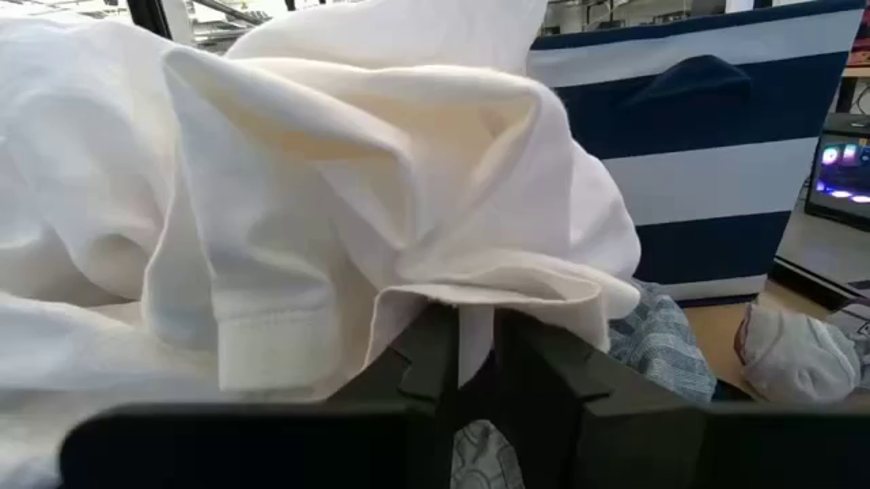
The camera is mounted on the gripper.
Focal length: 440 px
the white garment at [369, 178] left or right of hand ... Left
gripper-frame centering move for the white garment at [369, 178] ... Left: 2.6 centimeters / up: 3.3 centimeters
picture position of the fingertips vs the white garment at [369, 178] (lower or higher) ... Lower
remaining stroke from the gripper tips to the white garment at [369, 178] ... 0.7 centimeters
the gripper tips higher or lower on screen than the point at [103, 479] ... Higher
